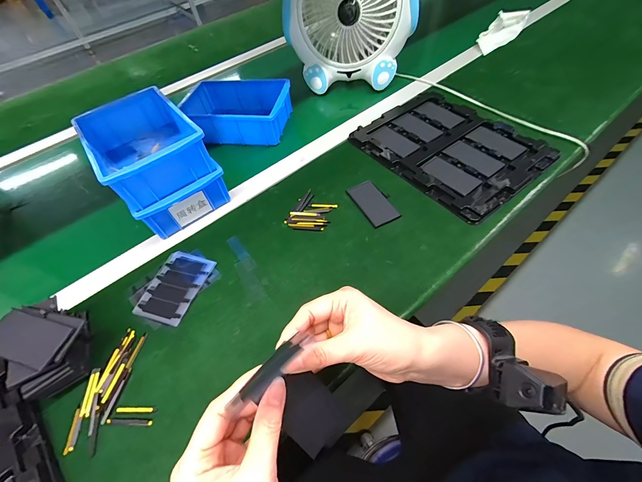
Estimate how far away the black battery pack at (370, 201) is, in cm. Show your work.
Edge pixels: (357, 184), (388, 223)
Actual size ≈ 7.6 cm
Size in the image = √((388 − 357)² + (223 − 184)²) = 50 px
Focal length ≈ 290 px
Depth = focal length × actual size ÷ size in the image = 290 × 7.6 ÷ 50 = 44.1 cm
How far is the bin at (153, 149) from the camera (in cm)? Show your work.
Edge pixels: (96, 178), (199, 127)
Actual size ≈ 17.0 cm
Size in the image = √((199 − 96)² + (178 − 127)²) = 115 px
Depth = focal length × actual size ÷ size in the image = 290 × 17.0 ÷ 115 = 42.9 cm
